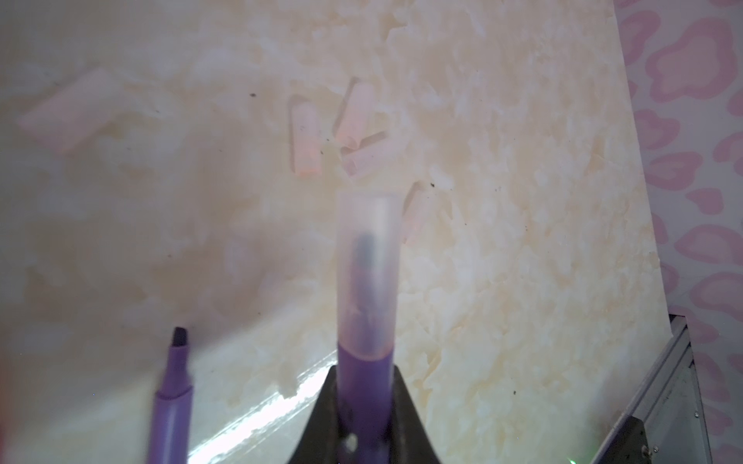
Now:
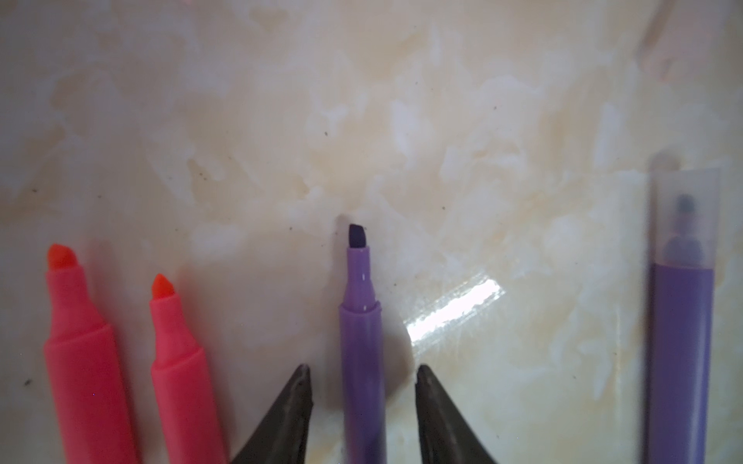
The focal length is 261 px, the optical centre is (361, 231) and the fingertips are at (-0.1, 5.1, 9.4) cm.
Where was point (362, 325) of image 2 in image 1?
[171, 409]
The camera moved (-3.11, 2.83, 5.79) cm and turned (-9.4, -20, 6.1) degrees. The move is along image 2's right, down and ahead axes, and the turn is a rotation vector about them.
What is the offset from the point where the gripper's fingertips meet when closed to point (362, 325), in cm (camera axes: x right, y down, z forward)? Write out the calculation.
Same point in image 1: (171, 409)
Lens distortion: small
With the camera's turn undone = (171, 409) rotated by (9.4, 20, -6.1) degrees = (308, 343)
Parallax in x = 308 - 362 = -54 px
Pixels from centre = 308 - 361 = -53 px
Depth = (focal length · move right - pixels from centre · move ahead) / parallax = (261 · (-3.11) - (-53) · 5.79) / (-54) = (-811.71 - (-306.87)) / (-54) = -504.84 / (-54) = 9.3 cm
Right of the camera ≈ 0.0 cm
Down from the camera ≈ 3.2 cm
From the fingertips = (right, down, depth) - fingertips = (0.0, 3.2, 9.3) - (-0.1, 5.1, 9.4) = (0.1, -1.9, -0.1) cm
If I closed now, would that point be between the fingertips? maybe
